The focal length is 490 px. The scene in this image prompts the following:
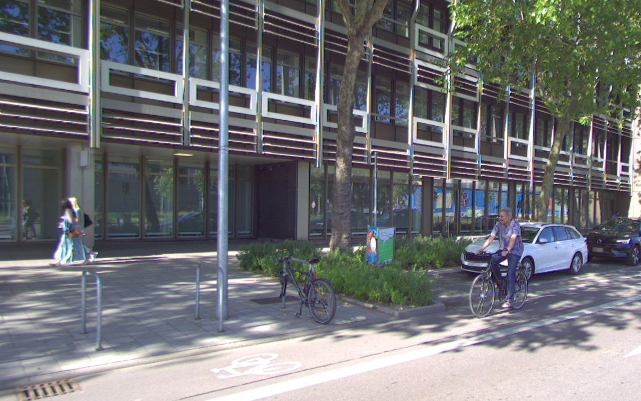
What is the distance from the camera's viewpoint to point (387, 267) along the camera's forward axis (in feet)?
36.2

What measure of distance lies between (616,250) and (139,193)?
56.2 ft

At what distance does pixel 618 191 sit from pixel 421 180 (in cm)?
2245

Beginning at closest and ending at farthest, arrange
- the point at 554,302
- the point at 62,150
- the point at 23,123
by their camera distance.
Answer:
the point at 554,302 → the point at 23,123 → the point at 62,150

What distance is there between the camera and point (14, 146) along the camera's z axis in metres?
16.9

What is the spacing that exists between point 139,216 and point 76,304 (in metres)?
11.0

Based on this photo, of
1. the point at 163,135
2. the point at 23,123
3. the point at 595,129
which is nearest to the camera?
the point at 23,123

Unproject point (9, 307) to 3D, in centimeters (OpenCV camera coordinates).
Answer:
(-479, 160, 811)

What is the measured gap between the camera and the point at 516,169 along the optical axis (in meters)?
28.1

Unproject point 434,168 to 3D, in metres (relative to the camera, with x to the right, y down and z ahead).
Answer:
(5.25, -1.41, 22.17)

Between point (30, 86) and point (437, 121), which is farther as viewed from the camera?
point (437, 121)

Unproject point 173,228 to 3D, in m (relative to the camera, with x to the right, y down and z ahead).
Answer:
(-5.63, 1.06, 19.79)

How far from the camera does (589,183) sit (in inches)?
1227

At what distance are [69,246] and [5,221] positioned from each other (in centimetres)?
1051

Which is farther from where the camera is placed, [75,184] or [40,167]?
[40,167]

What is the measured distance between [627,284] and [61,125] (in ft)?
51.1

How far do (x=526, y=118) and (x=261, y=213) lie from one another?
57.7 ft

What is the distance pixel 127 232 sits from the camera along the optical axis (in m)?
22.3

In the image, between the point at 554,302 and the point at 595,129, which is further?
the point at 595,129

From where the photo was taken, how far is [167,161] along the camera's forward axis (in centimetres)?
2005

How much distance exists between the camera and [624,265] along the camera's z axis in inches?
601

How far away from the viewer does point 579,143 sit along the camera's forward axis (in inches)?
1417

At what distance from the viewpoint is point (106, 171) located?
60.0 feet
